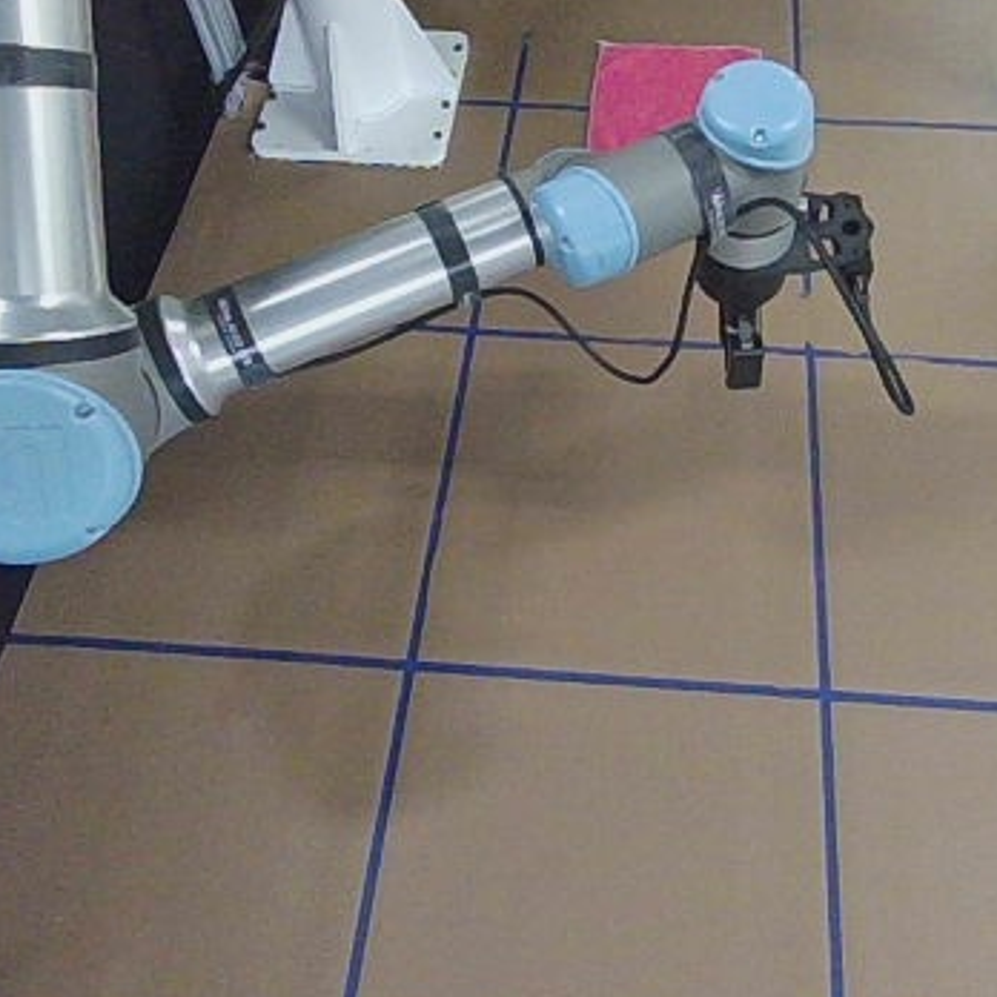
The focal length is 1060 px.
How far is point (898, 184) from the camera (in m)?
1.393
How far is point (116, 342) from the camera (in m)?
0.604
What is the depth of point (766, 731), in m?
0.983
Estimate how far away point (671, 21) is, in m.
1.583
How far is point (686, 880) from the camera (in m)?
0.912
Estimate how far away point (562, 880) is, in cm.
91.3
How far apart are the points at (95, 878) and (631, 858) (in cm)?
46.3
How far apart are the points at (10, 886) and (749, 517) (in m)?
0.752
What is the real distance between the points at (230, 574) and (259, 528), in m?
0.056
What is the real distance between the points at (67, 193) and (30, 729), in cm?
63.6
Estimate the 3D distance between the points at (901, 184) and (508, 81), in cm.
56.7
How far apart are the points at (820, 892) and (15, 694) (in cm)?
76.5
